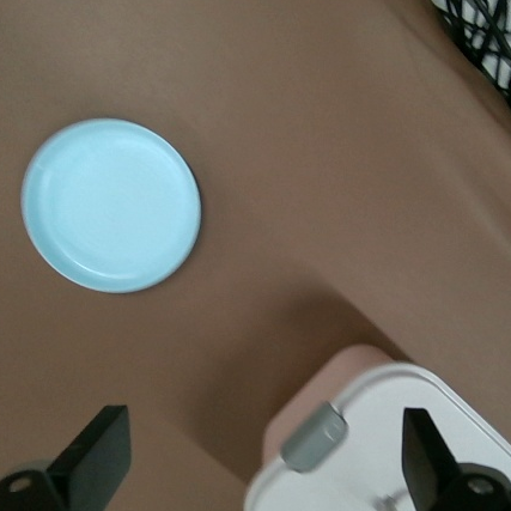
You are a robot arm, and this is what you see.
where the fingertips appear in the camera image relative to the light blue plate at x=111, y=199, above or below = below
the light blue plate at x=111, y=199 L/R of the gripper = left
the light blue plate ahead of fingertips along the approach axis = 36 centimeters
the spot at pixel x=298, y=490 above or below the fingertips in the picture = below
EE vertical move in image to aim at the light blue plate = up
